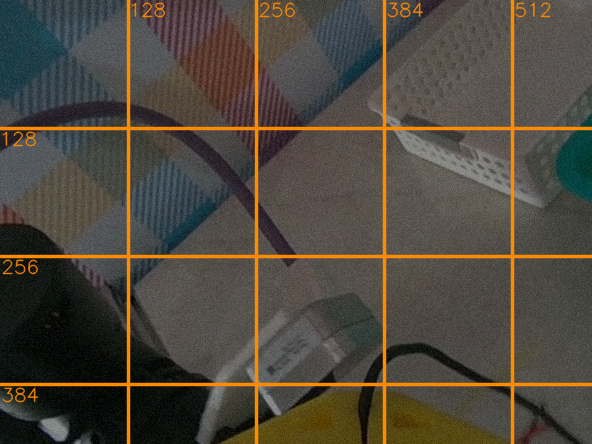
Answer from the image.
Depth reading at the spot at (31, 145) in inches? 26.8 inches from the camera.
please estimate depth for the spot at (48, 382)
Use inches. I'd say 8.8 inches.
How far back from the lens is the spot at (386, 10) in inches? The spot at (386, 10) sits about 33.1 inches away.
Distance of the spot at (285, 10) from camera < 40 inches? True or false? true
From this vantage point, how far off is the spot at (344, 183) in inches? About 25.9 inches from the camera.
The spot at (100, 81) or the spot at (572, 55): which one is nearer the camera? That would be the spot at (572, 55).
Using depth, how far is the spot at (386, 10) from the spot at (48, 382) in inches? About 29.9 inches apart.
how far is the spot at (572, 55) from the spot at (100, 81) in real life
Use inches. It comes to 21.1 inches.
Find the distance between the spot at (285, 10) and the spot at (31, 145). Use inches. Straight line: 14.1 inches.
